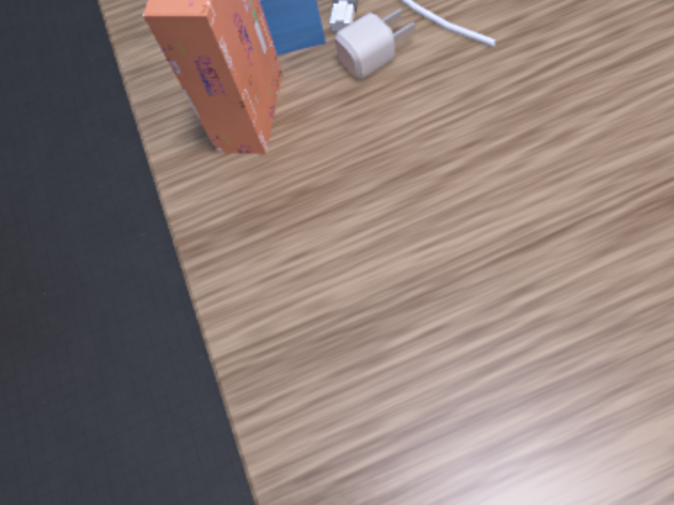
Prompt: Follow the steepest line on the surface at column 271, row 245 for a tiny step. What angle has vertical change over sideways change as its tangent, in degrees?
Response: About 0°.

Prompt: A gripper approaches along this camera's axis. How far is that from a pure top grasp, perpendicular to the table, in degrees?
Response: About 27°.

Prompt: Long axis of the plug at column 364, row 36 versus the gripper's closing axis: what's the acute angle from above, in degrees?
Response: About 34°.

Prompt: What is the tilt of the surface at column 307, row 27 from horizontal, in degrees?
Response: About 90°.

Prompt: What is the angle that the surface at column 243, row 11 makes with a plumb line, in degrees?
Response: About 0°.

